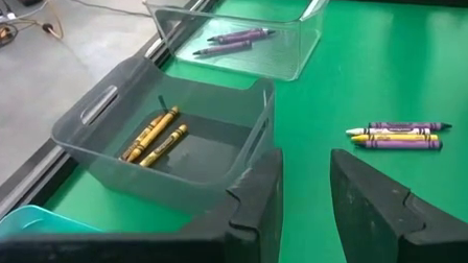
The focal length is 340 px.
If the yellow crayon at (182, 130) and the purple crayon at (256, 33) traded places, would the purple crayon at (256, 33) then be on the left or right of the yellow crayon at (182, 130) in the photo?
A: right
B: left
B

Which side edge of the image is the teal bin at (30, 220) close to, right or left?
A: left
B: right
A

Should a centred tool travel towards or away from the left side of the frame to grab the teal bin at (30, 220)?
A: away from
B: towards
B

If someone meant to list the yellow crayon at (182, 130) and the purple crayon at (256, 33) from right to left but mistakenly went left to right, which would they name first, the purple crayon at (256, 33) or the yellow crayon at (182, 130)?
A: the yellow crayon
B: the purple crayon
A

Going from the top of the image toward the bottom, which do you get to later: the purple crayon at (256, 33) or the yellow crayon at (182, 130)?
A: the yellow crayon
B: the purple crayon
A

